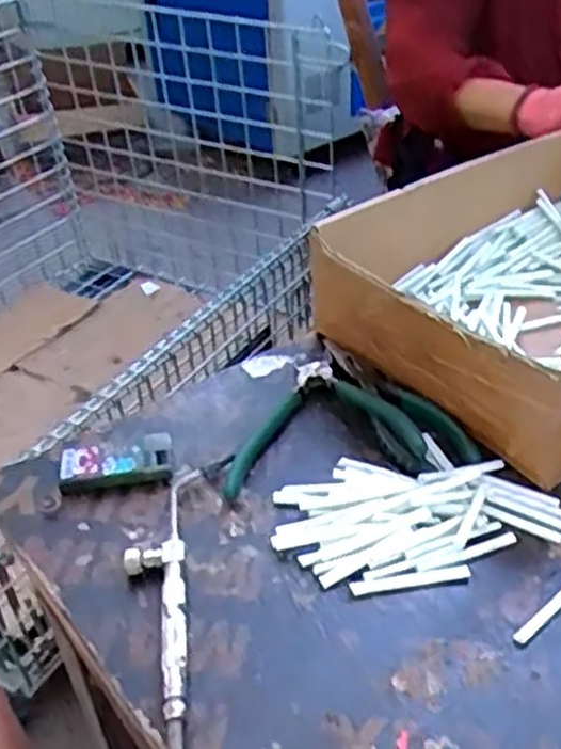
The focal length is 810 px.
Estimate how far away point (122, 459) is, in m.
0.500
